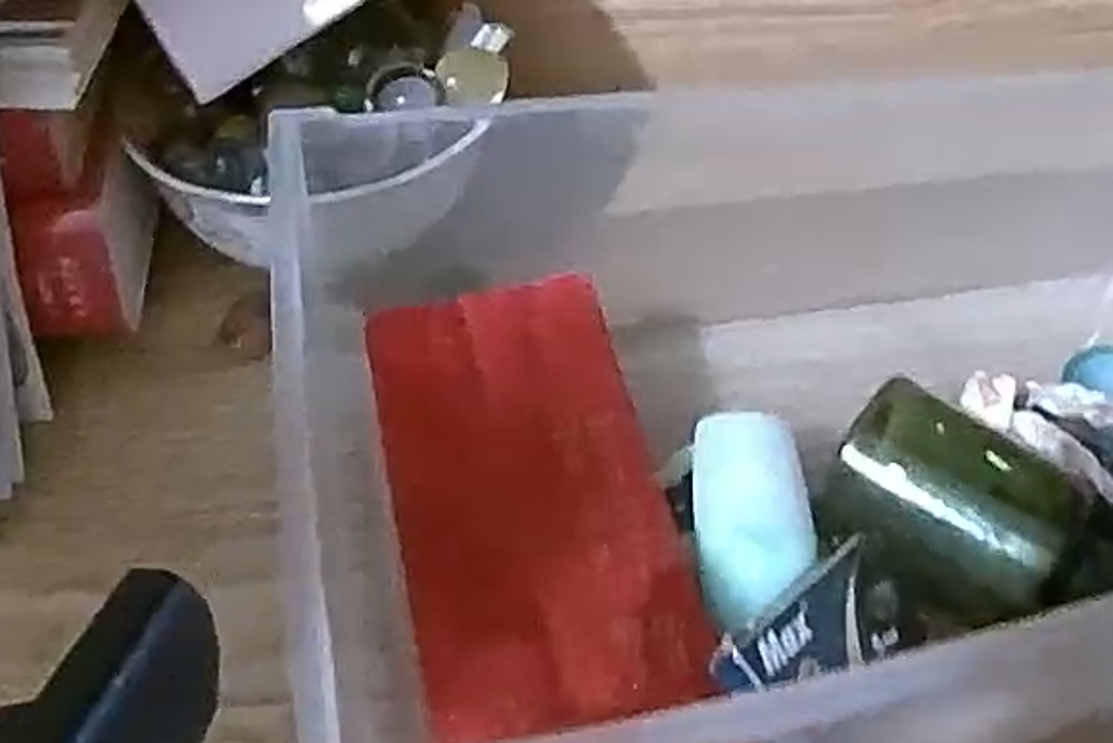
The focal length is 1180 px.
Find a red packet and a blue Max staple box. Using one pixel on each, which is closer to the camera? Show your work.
Red packet: pixel (528, 498), depth ≈ 23.3 cm
Blue Max staple box: pixel (806, 642), depth ≈ 20.9 cm
Comparison: 20.9 < 23.3
Closer: blue Max staple box
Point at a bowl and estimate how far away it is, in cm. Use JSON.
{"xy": [327, 171], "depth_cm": 26.3}
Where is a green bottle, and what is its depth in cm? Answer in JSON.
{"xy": [941, 498], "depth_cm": 23.0}
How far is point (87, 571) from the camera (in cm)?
24.5
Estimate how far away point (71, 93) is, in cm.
24.2
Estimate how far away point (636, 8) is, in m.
0.383
